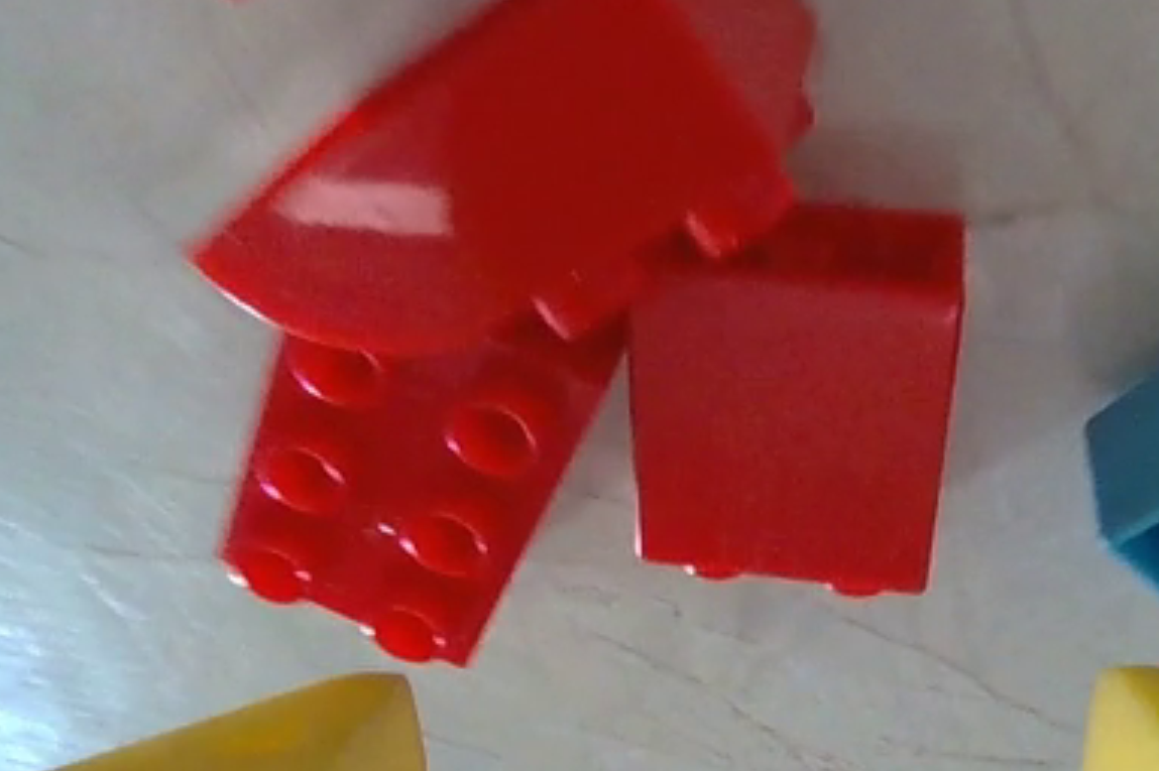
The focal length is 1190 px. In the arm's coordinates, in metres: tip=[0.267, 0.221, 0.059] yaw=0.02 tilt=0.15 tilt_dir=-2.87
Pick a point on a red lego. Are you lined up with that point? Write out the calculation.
Red lego: pixel (606, 116)
Going straight down, the gripper lands at: (793, 481)
Error right in the image ~ -0.012 m
Error up in the image ~ 0.044 m
Image right, in the arm's axes = (cos(yaw), sin(yaw)) = (cos(0.02), sin(0.02)) = (1.000, 0.020)
Image up, in the arm's axes = (-sin(yaw), cos(yaw)) = (-0.020, 1.000)
Move = error right * image right + error up * image up = -0.012 * (1.000, 0.020) + 0.044 * (-0.020, 1.000) = (-0.013, 0.044) m
New position = tip + move = (0.267, 0.221) + (-0.013, 0.044) = (0.254, 0.265) m
Distance to move = sqrt((-0.013)**2 + 0.044**2) = 0.046 m
Lined up (within 0.02 m)? 0.046 >= 0.02, so no
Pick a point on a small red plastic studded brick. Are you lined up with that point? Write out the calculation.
Small red plastic studded brick: pixel (794, 364)
Going straight down, the gripper lands at: (793, 481)
Error right in the image ~ 0.000 m
Error up in the image ~ 0.015 m
Image right, in the arm's axes = (cos(yaw), sin(yaw)) = (cos(0.02), sin(0.02)) = (1.000, 0.020)
Image up, in the arm's axes = (-sin(yaw), cos(yaw)) = (-0.020, 1.000)
Move = error right * image right + error up * image up = 0.000 * (1.000, 0.020) + 0.015 * (-0.020, 1.000) = (0.000, 0.015) m
New position = tip + move = (0.267, 0.221) + (0.000, 0.015) = (0.267, 0.236) m
Distance to move = sqrt(0.000**2 + 0.015**2) = 0.015 m
Lined up (within 0.02 m)? 0.015 < 0.02, so yes
